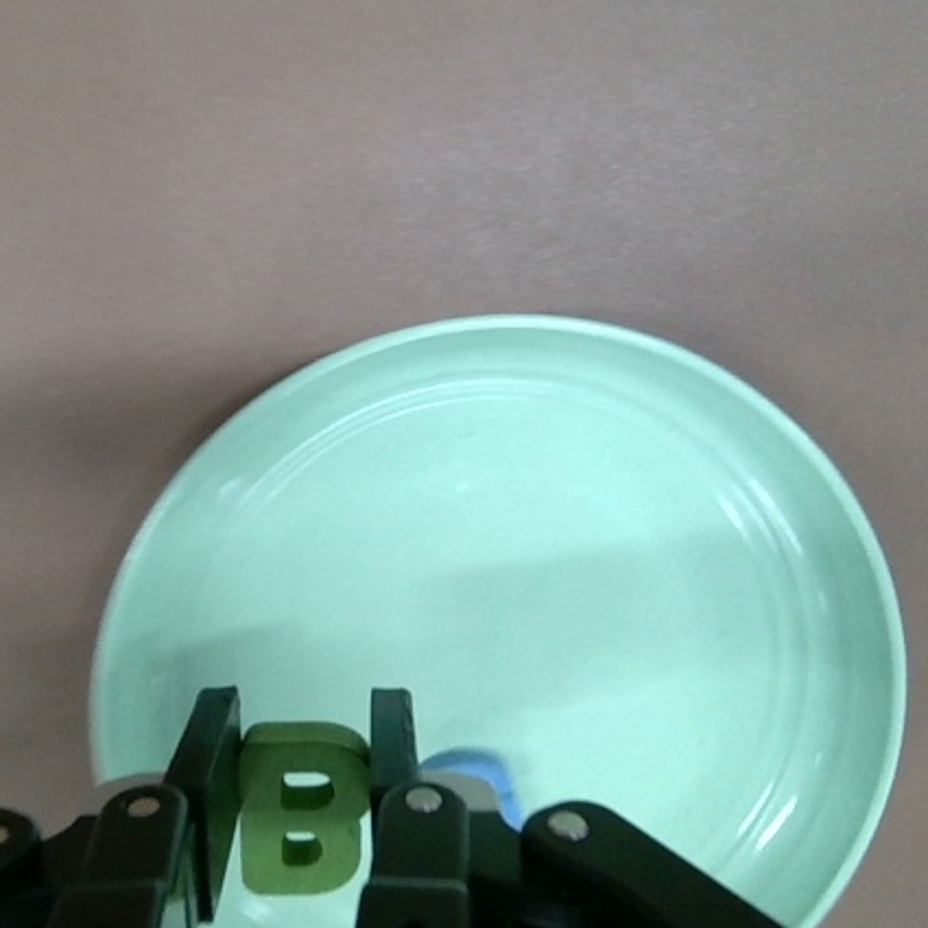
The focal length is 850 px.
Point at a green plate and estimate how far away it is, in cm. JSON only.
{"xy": [551, 527], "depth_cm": 21.7}
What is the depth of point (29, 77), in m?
0.202
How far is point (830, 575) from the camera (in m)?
0.205
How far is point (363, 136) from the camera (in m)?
0.206
